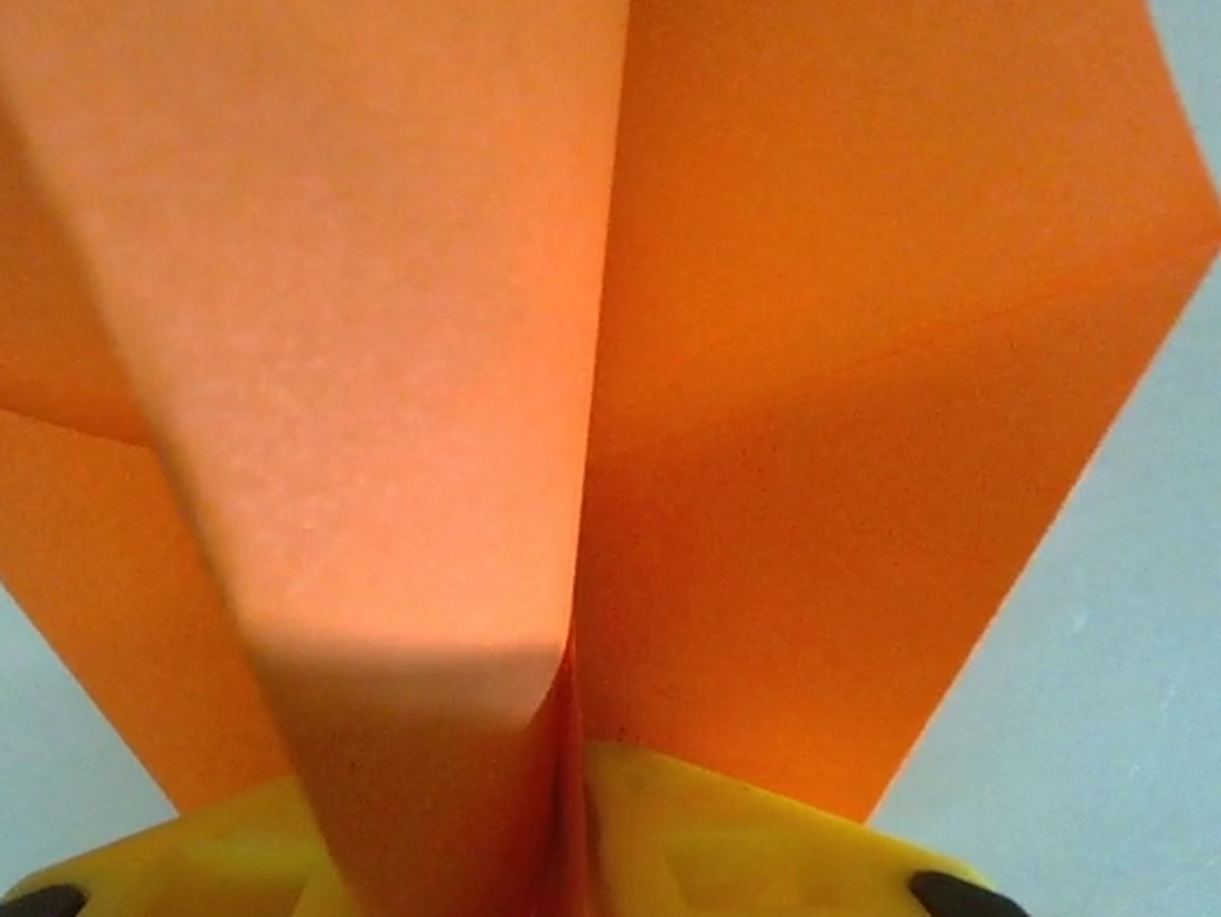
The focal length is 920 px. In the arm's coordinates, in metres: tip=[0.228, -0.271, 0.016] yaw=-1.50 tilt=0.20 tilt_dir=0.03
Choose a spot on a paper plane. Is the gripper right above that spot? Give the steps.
Paper plane: at (384, 352)
Going straight down, the gripper lands at: (493, 785)
Offset right in the image ≈ -0.006 m
Offset up in the image ≈ 0.049 m
Image right, in the arm's axes = (cos(yaw), sin(yaw)) = (cos(-1.50), sin(-1.50)) = (0.071, -0.997)
Image up, in the arm's axes = (-sin(yaw), cos(yaw)) = (0.997, 0.071)
Move = offset right × image right + offset up × image up = -0.006 × (0.071, -0.997) + 0.049 × (0.997, 0.071) = (0.048, 0.009) m
Target = tip + move = (0.228, -0.271) + (0.048, 0.009) = (0.276, -0.262) m
Length of the move = √(0.048² + 0.009²) = 0.049 m
Lined up (within 0.02 m)? 0.049 ≥ 0.02, so no
